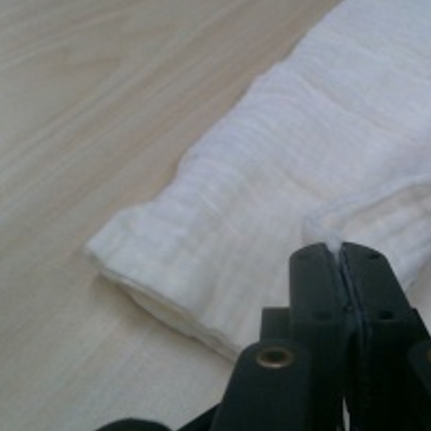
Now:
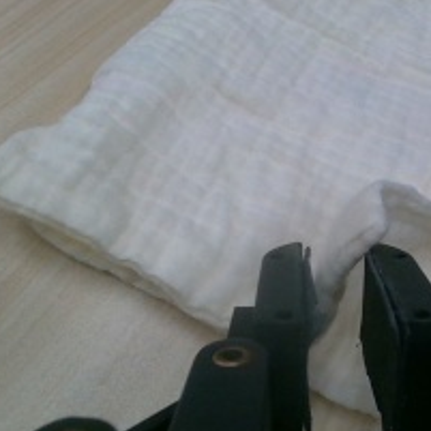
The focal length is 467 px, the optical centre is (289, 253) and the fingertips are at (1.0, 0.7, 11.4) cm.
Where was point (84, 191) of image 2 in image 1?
[179, 266]
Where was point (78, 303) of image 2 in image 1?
[167, 364]
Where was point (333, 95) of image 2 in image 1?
[385, 180]
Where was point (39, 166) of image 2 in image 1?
[141, 241]
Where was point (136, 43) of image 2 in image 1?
[219, 132]
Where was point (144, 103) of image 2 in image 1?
[228, 187]
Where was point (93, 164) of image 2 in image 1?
[186, 240]
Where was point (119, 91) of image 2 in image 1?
[207, 175]
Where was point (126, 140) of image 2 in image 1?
[213, 220]
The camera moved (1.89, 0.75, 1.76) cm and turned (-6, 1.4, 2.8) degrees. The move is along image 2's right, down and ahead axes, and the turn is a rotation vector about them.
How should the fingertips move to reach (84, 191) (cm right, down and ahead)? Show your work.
Match in image 1: (179, 266)
Lens distortion: small
Corrected for the turn = (179, 266) rotated by (6, -1.4, -2.8) degrees = (166, 223)
Shift in x = 166 - 84 = 82 px
Pixels from centre = 166 - 289 = -123 px
Depth = (focal length * move right - pixels from centre * move ahead) / shift = (467 * 1.89 - (-123) * 1.76) / 82 = (882.63 - (-216.48)) / 82 = 1099.11 / 82 = 13.4 cm
Right of the camera = (x - centre x) * depth / focal length = (84 - 289) * 13.4 / 467 = -5.9 cm
Down from the camera = (y - centre y) * depth / focal length = (191 - 253) * 13.4 / 467 = -1.8 cm
Offset = (right, down, depth) - fingertips = (-5.9, -1.8, 13.4) - (1.0, 0.7, 11.4) = (-6.9, -2.5, 2.0) cm
Between the fingers? no
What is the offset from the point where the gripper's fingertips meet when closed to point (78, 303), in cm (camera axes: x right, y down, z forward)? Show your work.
Match in image 1: (167, 364)
Lens distortion: small
Corrected for the turn = (167, 364) rotated by (6, -1.4, -2.8) degrees = (162, 320)
Shift in x = 162 - 78 = 84 px
Pixels from centre = 162 - 289 = -127 px
Depth = (focal length * move right - pixels from centre * move ahead) / shift = (467 * 1.89 - (-127) * 1.76) / 84 = (882.63 - (-223.52)) / 84 = 1106.15 / 84 = 13.2 cm
Right of the camera = (x - centre x) * depth / focal length = (78 - 289) * 13.2 / 467 = -6.0 cm
Down from the camera = (y - centre y) * depth / focal length = (303 - 253) * 13.2 / 467 = 1.4 cm
Offset = (right, down, depth) - fingertips = (-6.0, 1.4, 13.2) - (1.0, 0.7, 11.4) = (-7.0, 0.7, 1.8) cm
Between the fingers? no
